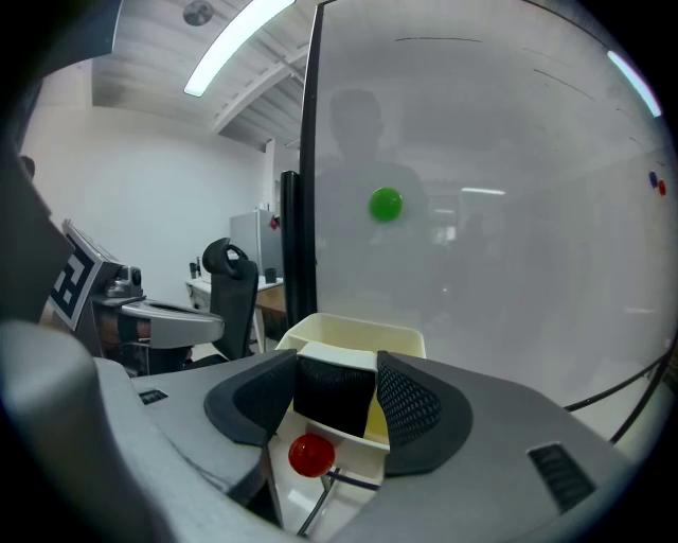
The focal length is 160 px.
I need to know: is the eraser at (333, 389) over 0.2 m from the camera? no
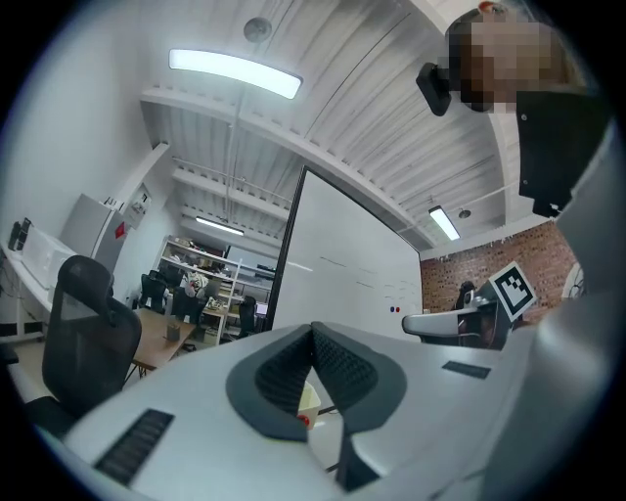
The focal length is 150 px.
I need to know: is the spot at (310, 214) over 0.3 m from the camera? yes
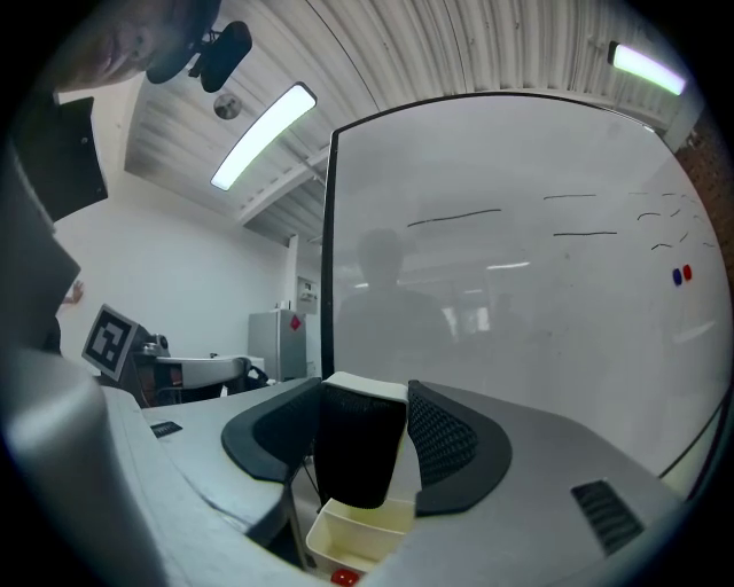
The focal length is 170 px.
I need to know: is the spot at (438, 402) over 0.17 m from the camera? no
